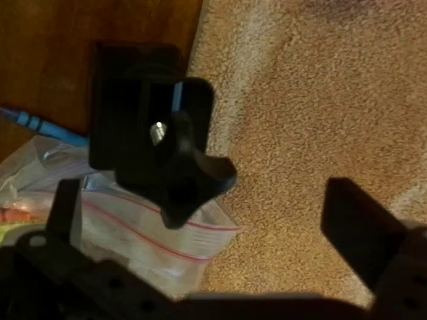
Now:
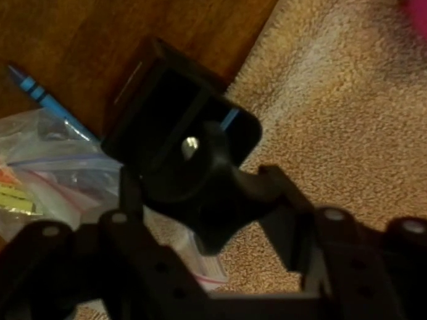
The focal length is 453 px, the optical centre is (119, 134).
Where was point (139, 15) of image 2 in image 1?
[90, 42]
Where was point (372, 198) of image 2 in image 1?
[353, 126]
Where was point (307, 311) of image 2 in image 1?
on the gripper
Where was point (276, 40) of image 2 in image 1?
[215, 24]
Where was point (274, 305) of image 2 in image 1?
on the gripper
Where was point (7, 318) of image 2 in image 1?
on the gripper
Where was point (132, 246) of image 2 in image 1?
on the gripper
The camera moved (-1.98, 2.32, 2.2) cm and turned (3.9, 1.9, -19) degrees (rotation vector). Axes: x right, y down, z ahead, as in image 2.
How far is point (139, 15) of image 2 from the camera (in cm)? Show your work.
In image 1: (90, 42)
Lens distortion: small
With the camera's turn undone = (90, 42) rotated by (-3.9, -1.9, 19) degrees = (102, 66)
Parallax in y = 66 − 15 = 51 px
Pixels from centre = 66 − 134 = -68 px
Depth = (focal length × move down − pixels from centre × move ahead) / parallax = (453 × 2.32 − (-68) × 2.2) / 51 = (1050.96 − (-149.6)) / 51 = 1200.56 / 51 = 23.5 cm
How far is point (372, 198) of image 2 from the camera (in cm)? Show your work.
In image 1: (353, 126)
Lens distortion: small
With the camera's turn undone = (353, 126) rotated by (-3.9, -1.9, 19) degrees = (321, 230)
Parallax in x = 321 − 372 = -51 px
Pixels from centre = 321 − 119 = 202 px
Depth = (focal length × move right − pixels from centre × move ahead) / parallax = (453 × (-1.98) − 202 × 2.2) / (-51) = (-896.94 − 444.4) / (-51) = -1341.34 / (-51) = 26.3 cm
